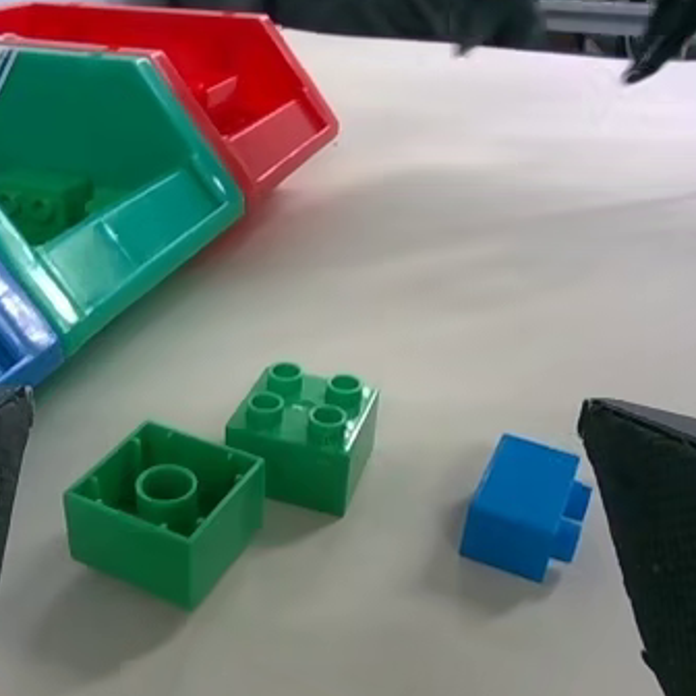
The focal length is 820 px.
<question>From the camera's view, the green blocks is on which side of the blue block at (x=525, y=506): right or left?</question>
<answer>Left.</answer>
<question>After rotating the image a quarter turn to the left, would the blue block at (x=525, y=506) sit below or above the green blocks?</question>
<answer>Above.</answer>
